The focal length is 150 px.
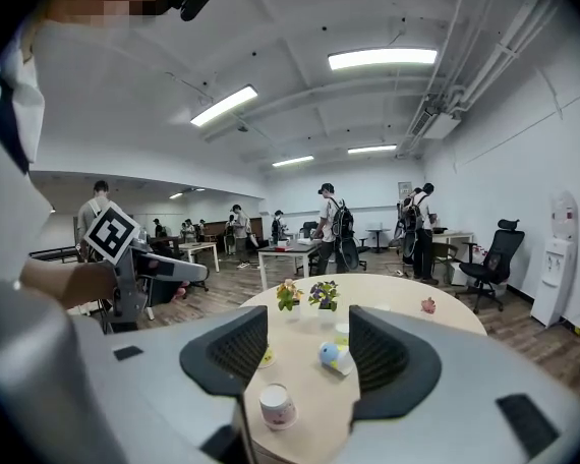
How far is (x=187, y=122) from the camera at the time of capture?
263.3 centimetres

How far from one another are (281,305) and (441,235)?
3.138 metres

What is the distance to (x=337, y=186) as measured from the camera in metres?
4.921

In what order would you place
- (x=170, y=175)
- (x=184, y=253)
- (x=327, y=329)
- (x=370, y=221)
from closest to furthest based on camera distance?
1. (x=327, y=329)
2. (x=170, y=175)
3. (x=184, y=253)
4. (x=370, y=221)

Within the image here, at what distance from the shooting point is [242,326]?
0.073 meters

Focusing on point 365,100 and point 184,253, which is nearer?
point 365,100

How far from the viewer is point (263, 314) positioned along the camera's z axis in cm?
9.4

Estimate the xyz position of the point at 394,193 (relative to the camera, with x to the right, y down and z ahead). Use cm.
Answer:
(332.3, -124.3, 420.4)

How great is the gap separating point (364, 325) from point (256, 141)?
474.2cm

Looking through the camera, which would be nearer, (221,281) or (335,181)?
(221,281)

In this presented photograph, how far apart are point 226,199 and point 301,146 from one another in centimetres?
344.1

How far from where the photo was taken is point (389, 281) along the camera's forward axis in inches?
29.87

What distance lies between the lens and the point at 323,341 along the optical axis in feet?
1.364

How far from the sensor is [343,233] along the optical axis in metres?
2.262

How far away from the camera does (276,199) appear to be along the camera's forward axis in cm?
583.9

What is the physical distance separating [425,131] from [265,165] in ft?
16.243

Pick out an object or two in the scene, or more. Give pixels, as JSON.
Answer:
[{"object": "pink cup", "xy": [278, 406]}]

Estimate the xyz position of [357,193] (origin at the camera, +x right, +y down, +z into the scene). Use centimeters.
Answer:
(221.1, -126.9, 467.5)
